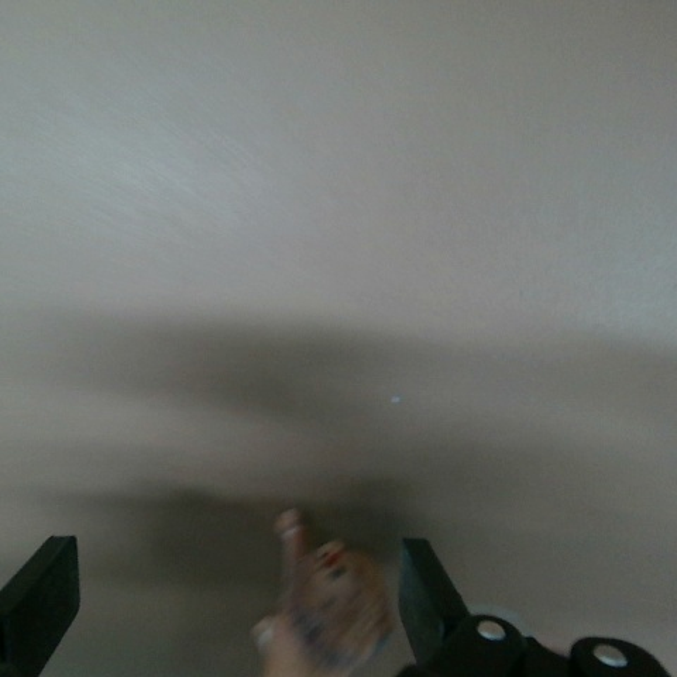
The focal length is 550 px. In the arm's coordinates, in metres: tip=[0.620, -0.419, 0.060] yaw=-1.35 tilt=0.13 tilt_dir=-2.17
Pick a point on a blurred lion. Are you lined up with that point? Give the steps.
Blurred lion: at (332, 608)
Where the gripper would land: (235, 460)
Offset right in the picture: about 0.029 m
Offset up in the picture: about -0.027 m
Picture right, in the arm's axes = (cos(yaw), sin(yaw)) = (cos(-1.35), sin(-1.35)) = (0.219, -0.976)
Picture up, in the arm's axes = (-sin(yaw), cos(yaw)) = (0.976, 0.219)
Move = offset right * picture right + offset up * picture up = 0.029 * (0.219, -0.976) + (-0.027) * (0.976, 0.219) = (-0.020, -0.034) m
Target = tip + move = (0.620, -0.419) + (-0.020, -0.034) = (0.600, -0.453) m
Distance to move = sqrt((-0.020)^2 + (-0.034)^2) = 0.039 m
Lined up (within 0.02 m)? 0.039 >= 0.02, so no
